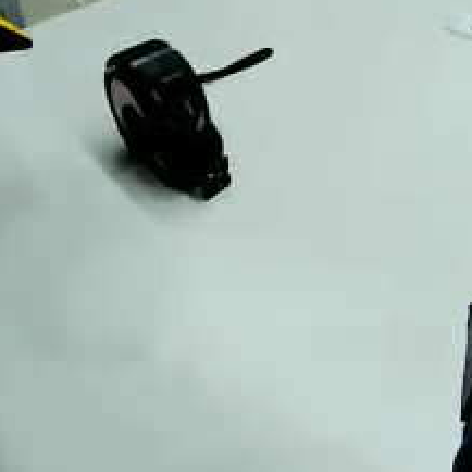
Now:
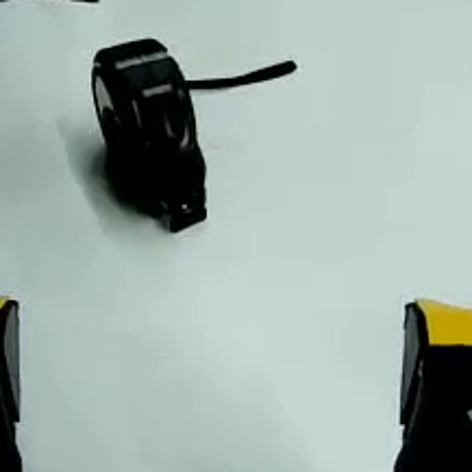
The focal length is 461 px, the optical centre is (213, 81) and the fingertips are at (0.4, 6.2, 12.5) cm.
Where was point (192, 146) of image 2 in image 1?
[207, 125]
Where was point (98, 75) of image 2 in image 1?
[114, 77]
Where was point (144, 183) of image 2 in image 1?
[172, 162]
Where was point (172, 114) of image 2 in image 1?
[190, 94]
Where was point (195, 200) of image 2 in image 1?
[219, 168]
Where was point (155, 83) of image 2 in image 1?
[170, 71]
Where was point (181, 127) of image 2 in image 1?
[197, 107]
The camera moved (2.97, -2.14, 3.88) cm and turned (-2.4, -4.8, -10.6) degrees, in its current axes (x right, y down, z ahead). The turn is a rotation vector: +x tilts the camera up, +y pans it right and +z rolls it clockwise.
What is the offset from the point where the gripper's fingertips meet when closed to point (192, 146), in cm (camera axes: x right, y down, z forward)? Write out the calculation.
In image 1: (207, 125)
Lens distortion: small
Corrected for the turn = (207, 125) rotated by (2.4, 4.8, 10.6) degrees = (239, 107)
Shift in x = 239 - 192 = 47 px
Pixels from centre = 239 - 213 = 26 px
Depth = (focal length * move right - pixels from centre * move ahead) / shift = (461 * 2.97 - 26 * 3.88) / 47 = (1369.17 - 100.88) / 47 = 1268.29 / 47 = 27.0 cm
Right of the camera = (x - centre x) * depth / focal length = (192 - 213) * 27.0 / 461 = -1.2 cm
Down from the camera = (y - centre y) * depth / focal length = (146 - 81) * 27.0 / 461 = 3.8 cm
Offset = (right, down, depth) - fingertips = (-1.2, 3.8, 27.0) - (0.4, 6.2, 12.5) = (-1.6, -2.4, 14.5) cm
Is that point where the fingertips would close? no
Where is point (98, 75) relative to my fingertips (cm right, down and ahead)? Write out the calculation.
In image 1: (114, 77)
Lens distortion: small
Corrected for the turn = (114, 77) rotated by (2.4, 4.8, 10.6) degrees = (158, 44)
Shift in x = 158 - 98 = 60 px
Pixels from centre = 158 - 213 = -55 px
Depth = (focal length * move right - pixels from centre * move ahead) / shift = (461 * 2.97 - (-55) * 3.88) / 60 = (1369.17 - (-213.4)) / 60 = 1582.57 / 60 = 26.4 cm
Right of the camera ~ -6.7 cm
Down from the camera ~ -0.4 cm
Offset = (right, down, depth) - fingertips = (-6.7, -0.4, 26.4) - (0.4, 6.2, 12.5) = (-7.1, -6.6, 13.9) cm
Is that point where the fingertips would close? no
